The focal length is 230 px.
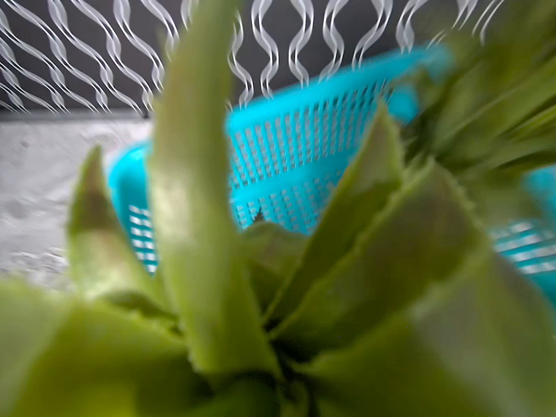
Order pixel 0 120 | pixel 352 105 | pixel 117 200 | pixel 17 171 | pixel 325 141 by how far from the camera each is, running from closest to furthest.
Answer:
1. pixel 117 200
2. pixel 352 105
3. pixel 325 141
4. pixel 17 171
5. pixel 0 120

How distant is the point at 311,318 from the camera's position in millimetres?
66

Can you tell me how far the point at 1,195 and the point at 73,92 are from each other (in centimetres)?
17.2

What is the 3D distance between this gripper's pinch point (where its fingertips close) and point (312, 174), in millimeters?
235

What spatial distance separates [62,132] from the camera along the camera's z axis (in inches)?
14.33

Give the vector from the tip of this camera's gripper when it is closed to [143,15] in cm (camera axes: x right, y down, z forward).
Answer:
(-16.0, -26.3, 17.7)

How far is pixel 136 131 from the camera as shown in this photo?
35.6cm

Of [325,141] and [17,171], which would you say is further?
[17,171]

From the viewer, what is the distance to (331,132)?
0.280 metres

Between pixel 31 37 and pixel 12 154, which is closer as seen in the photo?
pixel 31 37

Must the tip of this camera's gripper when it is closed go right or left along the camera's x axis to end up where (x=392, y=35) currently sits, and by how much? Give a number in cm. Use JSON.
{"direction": "right", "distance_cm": 14.5}

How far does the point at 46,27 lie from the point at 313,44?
33.2 centimetres

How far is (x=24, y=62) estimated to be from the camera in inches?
12.55

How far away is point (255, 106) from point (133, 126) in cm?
24.4

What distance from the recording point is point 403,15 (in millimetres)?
274

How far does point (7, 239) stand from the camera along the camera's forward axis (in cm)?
30.8

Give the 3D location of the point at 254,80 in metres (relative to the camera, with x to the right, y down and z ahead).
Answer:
(-0.035, -0.177, 0.342)

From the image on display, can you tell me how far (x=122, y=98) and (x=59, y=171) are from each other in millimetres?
138

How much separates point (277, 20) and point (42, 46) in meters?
0.308

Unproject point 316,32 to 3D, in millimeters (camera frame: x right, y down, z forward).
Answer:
(48, -207, 291)

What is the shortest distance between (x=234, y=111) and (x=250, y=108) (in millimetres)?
15

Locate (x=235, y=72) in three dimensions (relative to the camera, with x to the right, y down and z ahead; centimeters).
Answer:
(-6.2, -18.4, 33.6)

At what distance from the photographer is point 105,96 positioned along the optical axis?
36.5 cm

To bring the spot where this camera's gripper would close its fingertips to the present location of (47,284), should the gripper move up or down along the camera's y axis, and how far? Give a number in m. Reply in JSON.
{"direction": "down", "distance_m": 0.038}

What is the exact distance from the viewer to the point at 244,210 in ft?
0.995

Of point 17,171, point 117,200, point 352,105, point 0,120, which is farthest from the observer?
point 0,120

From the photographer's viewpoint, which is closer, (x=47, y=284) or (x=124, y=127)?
(x=47, y=284)
